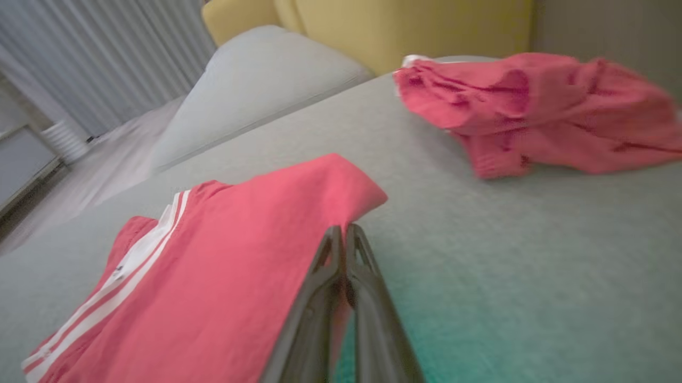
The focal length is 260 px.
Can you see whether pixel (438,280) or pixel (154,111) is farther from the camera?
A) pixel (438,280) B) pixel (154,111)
B)

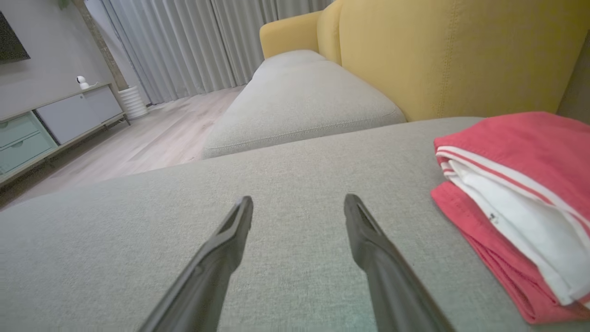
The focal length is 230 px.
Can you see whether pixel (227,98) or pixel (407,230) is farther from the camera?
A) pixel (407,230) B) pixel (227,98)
B)

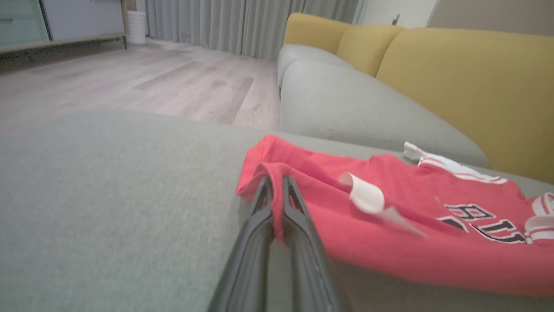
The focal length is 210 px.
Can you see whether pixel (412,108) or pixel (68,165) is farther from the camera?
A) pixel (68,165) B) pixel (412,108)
B)

